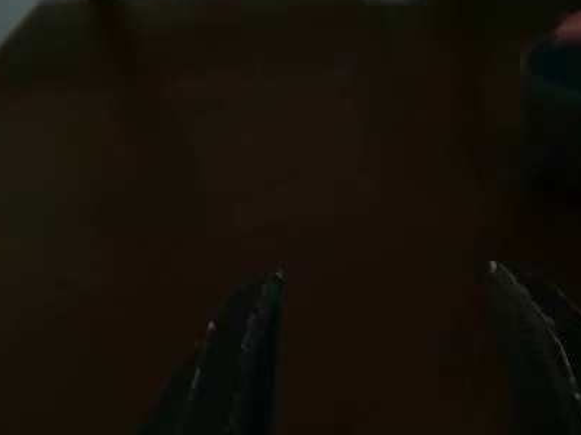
- pixel column 191, row 232 camera range: 38.2 centimetres
- pixel column 398, row 247 / pixel column 247, row 328 distance: 26.0 centimetres
- closer to viewer pixel column 398, row 168 vs pixel column 398, row 247: pixel column 398, row 247
- z offset pixel column 331, row 267 from pixel column 247, row 328: 24.7 centimetres
